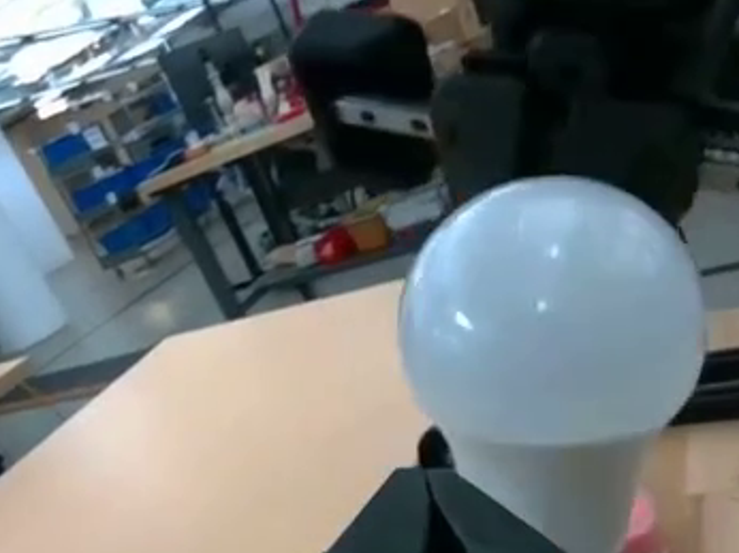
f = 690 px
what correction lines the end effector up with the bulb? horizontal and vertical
3.0 centimetres to the right, 2.2 centimetres up

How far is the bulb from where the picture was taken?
11.5 centimetres

